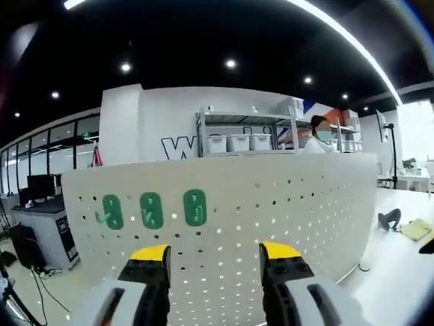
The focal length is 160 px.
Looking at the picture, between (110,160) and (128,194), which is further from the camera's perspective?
(110,160)

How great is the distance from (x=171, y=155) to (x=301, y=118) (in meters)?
2.397

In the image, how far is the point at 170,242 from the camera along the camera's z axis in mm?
169

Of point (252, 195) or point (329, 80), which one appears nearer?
point (252, 195)

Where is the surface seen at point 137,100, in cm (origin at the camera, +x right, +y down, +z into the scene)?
(-126.3, -101.3, 216.7)

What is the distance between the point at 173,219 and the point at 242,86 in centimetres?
332.1

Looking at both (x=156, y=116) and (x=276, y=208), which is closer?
(x=276, y=208)

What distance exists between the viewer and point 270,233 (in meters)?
0.197

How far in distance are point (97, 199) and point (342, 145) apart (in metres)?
4.270

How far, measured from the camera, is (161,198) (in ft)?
0.549

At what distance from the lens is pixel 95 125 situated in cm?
265.0

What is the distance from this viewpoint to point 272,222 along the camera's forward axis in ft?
0.649

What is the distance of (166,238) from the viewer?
6.61 inches

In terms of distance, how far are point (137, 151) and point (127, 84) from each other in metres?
1.480

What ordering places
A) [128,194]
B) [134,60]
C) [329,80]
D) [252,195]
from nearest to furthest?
[128,194] → [252,195] → [134,60] → [329,80]

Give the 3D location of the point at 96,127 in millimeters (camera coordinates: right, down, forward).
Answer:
(-2604, -811, 2661)

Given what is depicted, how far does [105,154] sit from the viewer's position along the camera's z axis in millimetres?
2030

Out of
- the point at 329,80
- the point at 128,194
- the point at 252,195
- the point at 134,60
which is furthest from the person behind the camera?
the point at 329,80

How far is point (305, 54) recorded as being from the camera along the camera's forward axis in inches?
81.62

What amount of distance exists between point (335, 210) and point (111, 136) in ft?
8.783

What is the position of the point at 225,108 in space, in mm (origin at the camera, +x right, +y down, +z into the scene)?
(160, -983, 2769)

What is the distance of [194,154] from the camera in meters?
2.616

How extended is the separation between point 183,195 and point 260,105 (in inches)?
123.97
